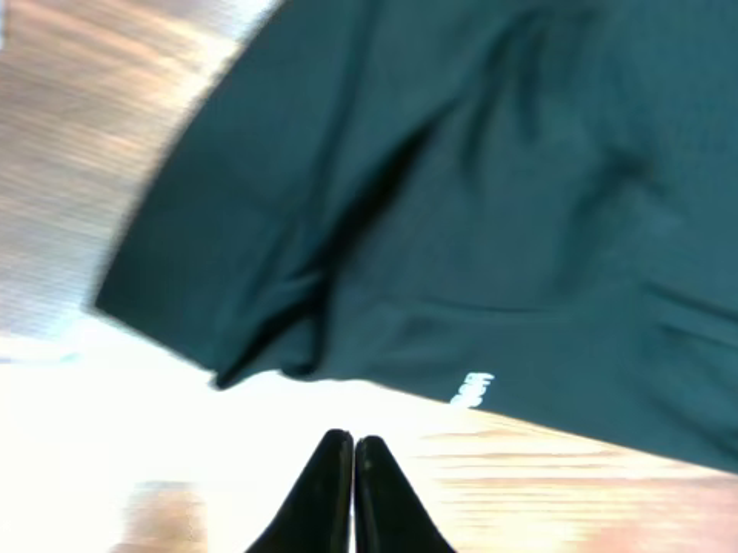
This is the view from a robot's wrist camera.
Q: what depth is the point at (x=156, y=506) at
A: That's 0.290 m.
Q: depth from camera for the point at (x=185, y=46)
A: Around 0.207 m.
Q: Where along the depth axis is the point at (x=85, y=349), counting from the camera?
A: It's about 0.244 m away.
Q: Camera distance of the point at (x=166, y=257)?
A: Around 0.230 m.
